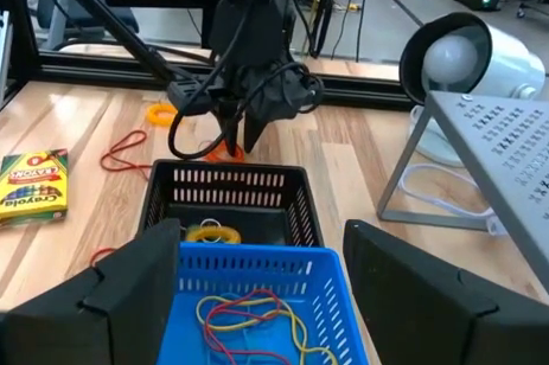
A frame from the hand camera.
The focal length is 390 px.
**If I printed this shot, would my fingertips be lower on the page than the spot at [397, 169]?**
Yep.

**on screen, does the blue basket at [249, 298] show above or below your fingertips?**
Below.

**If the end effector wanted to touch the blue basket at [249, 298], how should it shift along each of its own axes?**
1.0 cm right, 16.5 cm down, 17.4 cm forward.

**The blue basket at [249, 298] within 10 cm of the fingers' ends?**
Nope.

